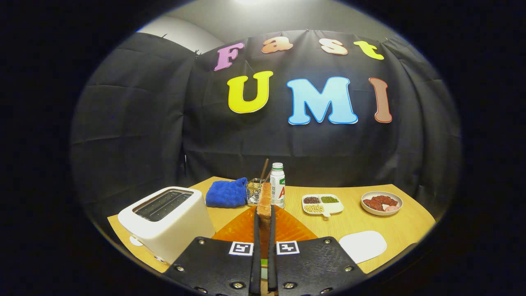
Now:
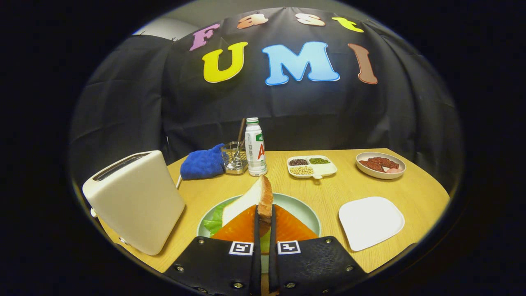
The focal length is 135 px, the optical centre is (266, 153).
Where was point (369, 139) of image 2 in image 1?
[377, 176]
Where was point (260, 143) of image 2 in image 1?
[282, 186]
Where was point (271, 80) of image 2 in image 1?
[294, 119]
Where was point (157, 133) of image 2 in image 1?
[176, 152]
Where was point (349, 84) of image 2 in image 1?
[366, 125]
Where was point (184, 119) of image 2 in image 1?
[206, 143]
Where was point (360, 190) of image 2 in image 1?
[359, 225]
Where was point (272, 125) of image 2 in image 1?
[291, 164]
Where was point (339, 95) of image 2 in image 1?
[355, 137]
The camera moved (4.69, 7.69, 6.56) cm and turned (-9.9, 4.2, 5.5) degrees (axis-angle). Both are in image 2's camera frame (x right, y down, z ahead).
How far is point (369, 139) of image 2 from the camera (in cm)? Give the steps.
In image 1: (377, 176)
Lens distortion: too large to triangulate
Depth by eye ≈ 56.7 cm
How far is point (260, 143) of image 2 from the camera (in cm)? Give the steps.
In image 1: (282, 186)
Lens distortion: too large to triangulate
Depth by eye ≈ 39.4 cm
